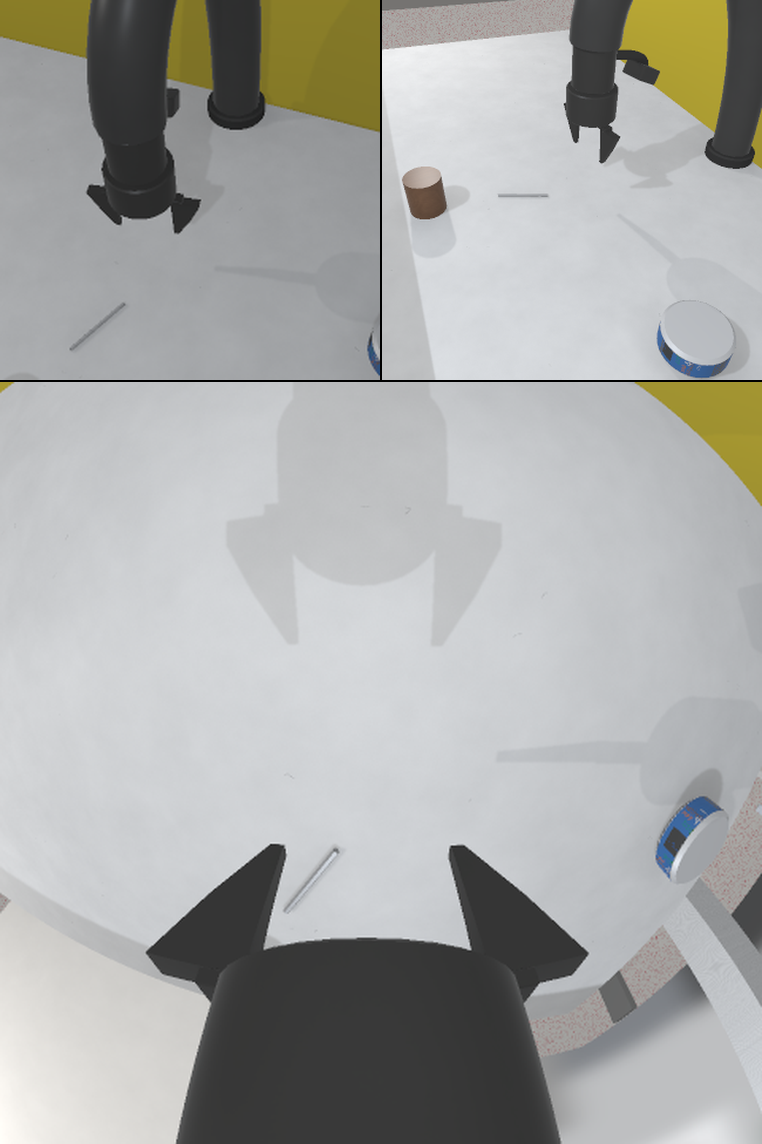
- farther from viewpoint point (260, 426) vs point (200, 765): Point (200, 765).
- point (351, 607) camera depth: 16.2 cm.
- depth of point (476, 793): 21.0 cm.
- range the can at (691, 839) to point (157, 859): 45.2 cm.
